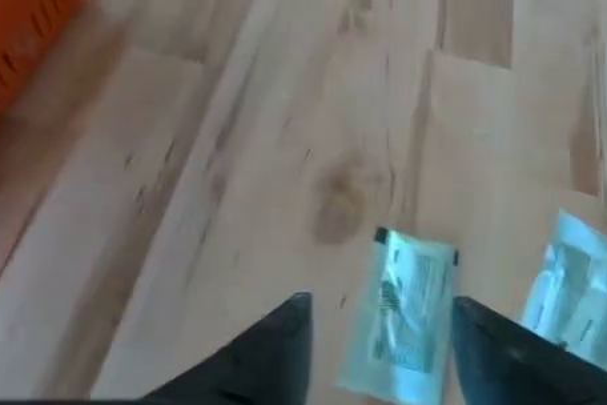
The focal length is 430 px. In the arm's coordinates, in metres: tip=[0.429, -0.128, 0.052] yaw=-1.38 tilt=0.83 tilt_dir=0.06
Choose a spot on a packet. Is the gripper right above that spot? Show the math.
Packet: pixel (394, 365)
Going straight down, the gripper lands at: (360, 359)
Error right in the picture ≈ 0.012 m
Error up in the picture ≈ -0.002 m
Picture right, in the arm's axes = (cos(yaw), sin(yaw)) = (cos(-1.38), sin(-1.38)) = (0.190, -0.982)
Picture up, in the arm's axes = (-sin(yaw), cos(yaw)) = (0.982, 0.190)
Move = error right × picture right + error up × picture up = 0.012 × (0.190, -0.982) + (-0.002) × (0.982, 0.190) = (0.000, -0.012) m
Target = tip + move = (0.429, -0.128) + (0.000, -0.012) = (0.429, -0.140) m
Distance to move = √(0.000² + (-0.012)²) = 0.012 m
Lined up (within 0.02 m)? 0.012 < 0.02, so yes
